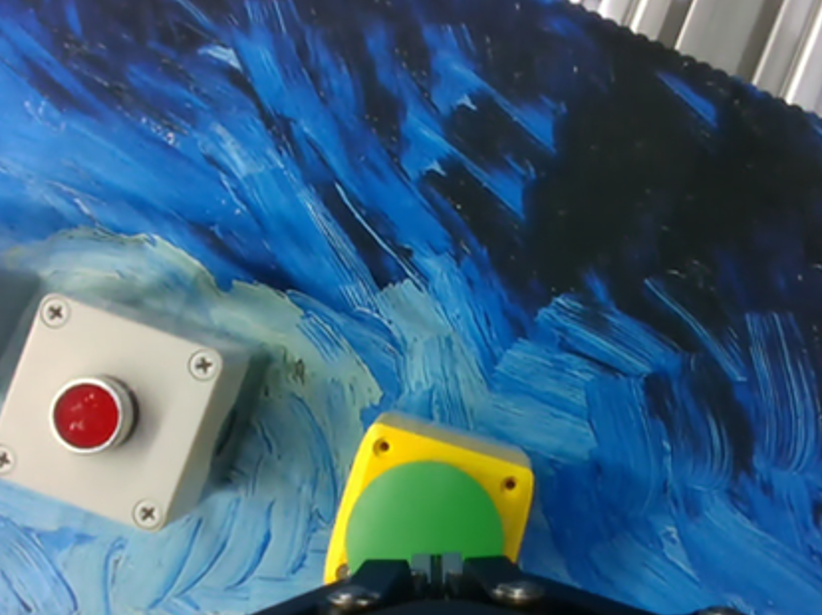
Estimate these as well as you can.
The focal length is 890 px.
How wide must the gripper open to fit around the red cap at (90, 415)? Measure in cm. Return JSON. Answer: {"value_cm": 2.4}
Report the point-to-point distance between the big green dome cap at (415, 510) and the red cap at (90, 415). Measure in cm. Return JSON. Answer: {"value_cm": 12.5}
